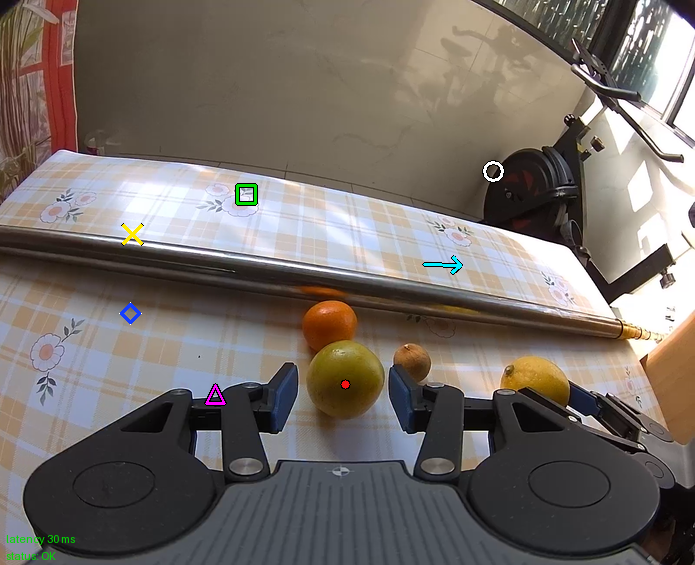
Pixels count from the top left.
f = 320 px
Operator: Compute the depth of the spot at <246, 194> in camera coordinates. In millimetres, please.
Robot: The photo places the spot at <246, 194> at a depth of 345 millimeters.
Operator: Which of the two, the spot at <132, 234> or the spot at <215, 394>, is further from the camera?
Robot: Checking the spot at <132, 234> against the spot at <215, 394>, the farther from the camera turns out to be the spot at <132, 234>.
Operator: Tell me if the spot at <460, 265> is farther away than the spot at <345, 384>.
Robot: yes
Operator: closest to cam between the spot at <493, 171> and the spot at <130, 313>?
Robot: Weighing the spot at <493, 171> against the spot at <130, 313> for camera distance, the nearer is the spot at <130, 313>.
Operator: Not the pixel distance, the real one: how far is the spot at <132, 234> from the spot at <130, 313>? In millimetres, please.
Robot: The spot at <132, 234> and the spot at <130, 313> are 95 millimeters apart.
